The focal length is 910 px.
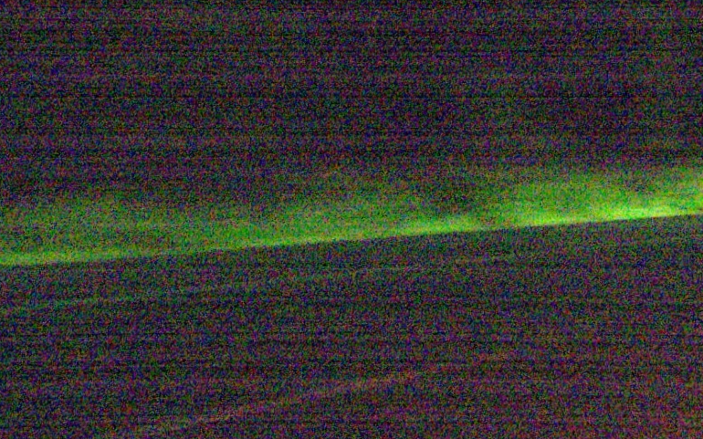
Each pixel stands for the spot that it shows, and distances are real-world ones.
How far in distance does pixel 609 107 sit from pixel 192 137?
15046 millimetres

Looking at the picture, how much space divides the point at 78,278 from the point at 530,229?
882 centimetres

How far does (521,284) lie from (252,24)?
34.3 ft

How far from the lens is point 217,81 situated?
17614 mm

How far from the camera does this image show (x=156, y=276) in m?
10.2

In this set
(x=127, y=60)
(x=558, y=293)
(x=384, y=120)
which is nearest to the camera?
(x=558, y=293)

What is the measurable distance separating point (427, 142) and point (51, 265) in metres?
11.7

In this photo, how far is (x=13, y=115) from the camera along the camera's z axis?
1510 centimetres

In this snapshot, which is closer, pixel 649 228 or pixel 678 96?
pixel 649 228

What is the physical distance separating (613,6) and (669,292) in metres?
20.8

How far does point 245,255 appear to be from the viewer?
1227cm

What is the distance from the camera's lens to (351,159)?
18469 mm

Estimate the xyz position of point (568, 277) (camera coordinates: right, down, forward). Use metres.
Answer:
(2.46, 0.63, 10.37)

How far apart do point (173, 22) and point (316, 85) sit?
570 cm

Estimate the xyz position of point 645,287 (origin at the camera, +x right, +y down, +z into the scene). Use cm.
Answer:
(314, 70, 977)

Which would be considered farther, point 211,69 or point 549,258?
point 211,69

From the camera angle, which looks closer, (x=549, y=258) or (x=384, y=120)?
(x=549, y=258)

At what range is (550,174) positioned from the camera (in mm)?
20710

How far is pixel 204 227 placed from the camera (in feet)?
44.2

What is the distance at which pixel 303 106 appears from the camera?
62.3ft

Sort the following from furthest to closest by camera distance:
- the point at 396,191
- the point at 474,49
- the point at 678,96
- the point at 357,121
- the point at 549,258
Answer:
the point at 678,96, the point at 474,49, the point at 357,121, the point at 396,191, the point at 549,258

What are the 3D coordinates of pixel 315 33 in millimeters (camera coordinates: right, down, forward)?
(-889, -4474, 22350)

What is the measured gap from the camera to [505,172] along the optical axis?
17.7 m
